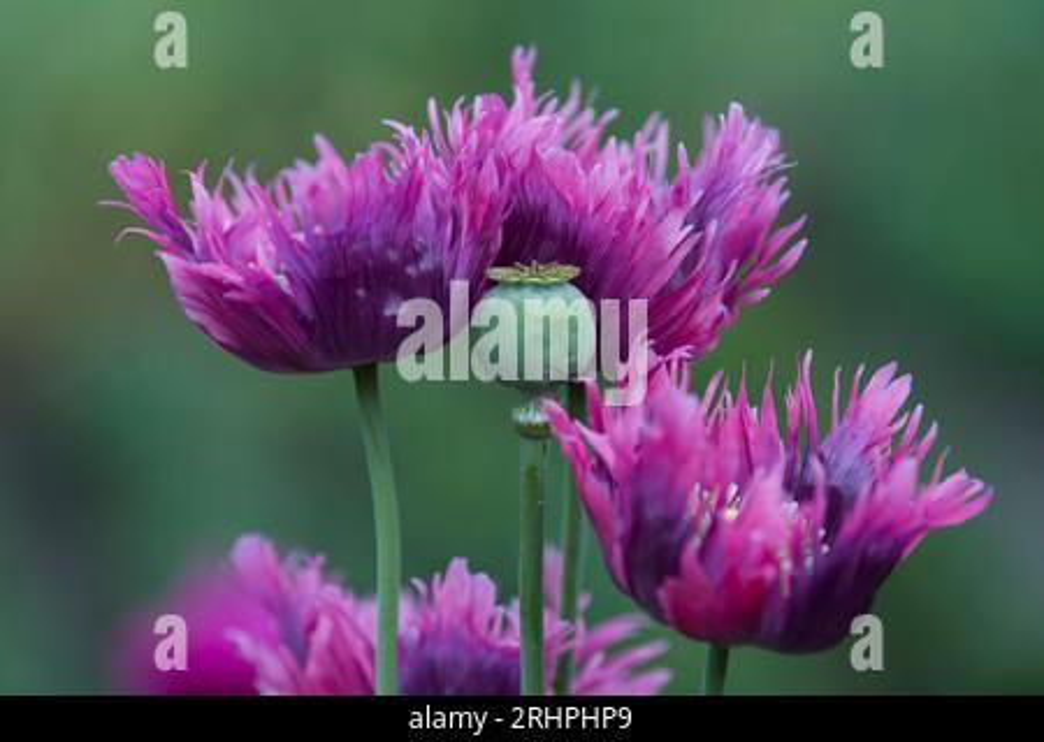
Input: 40 inches — is the green seed capsule at pixel (534, 328) closer than that to the camera?
(A) Yes
(B) No
Output: A
Input: Quick one: depth of the flower stem at pixel (381, 527)?
(A) 25.5 inches
(B) 15.9 inches
Output: A
Input: Please determine how far apart the green seed capsule at pixel (534, 328) and the flower stem at pixel (381, 527) are.
(A) 2.7 inches
(B) 1.3 inches
Output: A
